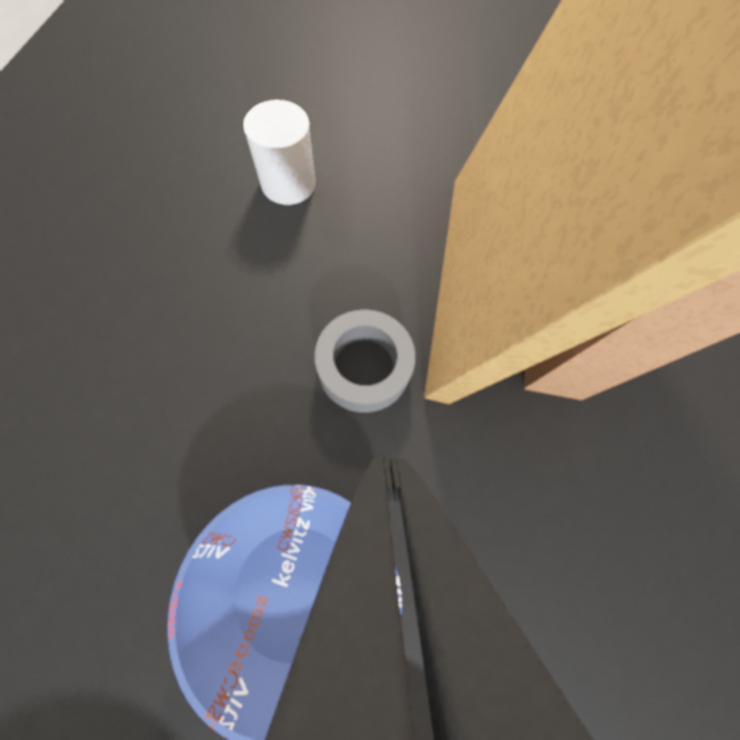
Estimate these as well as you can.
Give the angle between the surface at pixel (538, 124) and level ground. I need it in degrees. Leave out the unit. 79
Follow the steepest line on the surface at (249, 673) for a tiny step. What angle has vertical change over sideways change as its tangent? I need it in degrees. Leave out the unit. 43
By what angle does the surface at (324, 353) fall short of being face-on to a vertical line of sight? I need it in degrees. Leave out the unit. 0
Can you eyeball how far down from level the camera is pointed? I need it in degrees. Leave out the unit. 71
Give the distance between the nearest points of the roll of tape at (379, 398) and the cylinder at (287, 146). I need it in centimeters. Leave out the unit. 9.1
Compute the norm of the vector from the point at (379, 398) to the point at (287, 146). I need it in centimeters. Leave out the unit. 14.1
